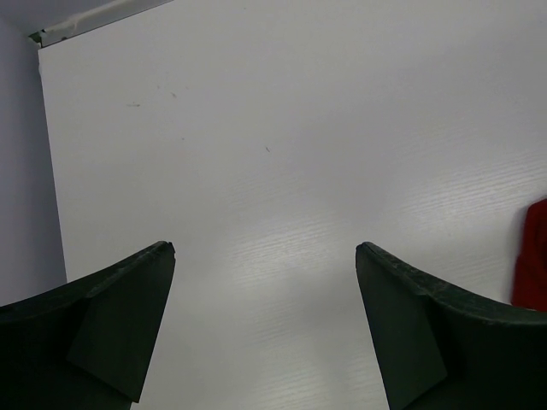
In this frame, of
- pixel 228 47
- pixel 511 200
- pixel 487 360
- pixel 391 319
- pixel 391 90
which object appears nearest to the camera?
pixel 487 360

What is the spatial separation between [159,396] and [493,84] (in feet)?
1.639

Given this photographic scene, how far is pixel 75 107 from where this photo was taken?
0.446 m

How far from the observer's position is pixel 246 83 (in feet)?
1.341

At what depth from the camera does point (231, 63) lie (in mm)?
417

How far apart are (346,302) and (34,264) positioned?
0.377 meters

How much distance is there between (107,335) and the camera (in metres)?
0.094

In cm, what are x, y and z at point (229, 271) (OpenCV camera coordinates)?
(-5.2, 6.9, 37.4)

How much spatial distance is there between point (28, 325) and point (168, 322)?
337mm

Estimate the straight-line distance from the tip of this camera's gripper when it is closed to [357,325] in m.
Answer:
0.235

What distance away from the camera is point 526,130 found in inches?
13.57

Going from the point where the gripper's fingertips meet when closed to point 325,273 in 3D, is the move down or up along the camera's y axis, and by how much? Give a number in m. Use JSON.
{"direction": "down", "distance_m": 0.052}

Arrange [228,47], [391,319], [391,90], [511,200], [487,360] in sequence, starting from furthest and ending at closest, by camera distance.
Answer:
1. [228,47]
2. [391,90]
3. [511,200]
4. [391,319]
5. [487,360]

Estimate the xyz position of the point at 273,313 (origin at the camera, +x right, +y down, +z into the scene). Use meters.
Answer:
(-0.003, 0.111, 0.358)

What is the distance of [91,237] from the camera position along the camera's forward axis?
410 mm

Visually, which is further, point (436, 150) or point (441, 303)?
point (436, 150)

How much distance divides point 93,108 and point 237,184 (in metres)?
0.230

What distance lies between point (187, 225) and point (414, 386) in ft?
1.103

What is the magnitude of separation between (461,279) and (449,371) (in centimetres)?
30.4

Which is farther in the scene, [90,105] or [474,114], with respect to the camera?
[90,105]

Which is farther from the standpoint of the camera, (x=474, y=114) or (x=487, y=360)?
(x=474, y=114)

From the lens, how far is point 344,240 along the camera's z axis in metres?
0.358

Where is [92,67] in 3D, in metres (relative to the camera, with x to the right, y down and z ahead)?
(-0.250, -0.195, 0.452)

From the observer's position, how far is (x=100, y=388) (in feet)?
0.297

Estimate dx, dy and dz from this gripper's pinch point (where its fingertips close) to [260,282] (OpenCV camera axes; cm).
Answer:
(-1.1, 6.3, 21.7)

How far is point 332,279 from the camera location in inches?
13.92

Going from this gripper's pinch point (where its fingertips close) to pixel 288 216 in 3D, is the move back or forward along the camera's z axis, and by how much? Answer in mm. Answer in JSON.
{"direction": "forward", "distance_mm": 223}
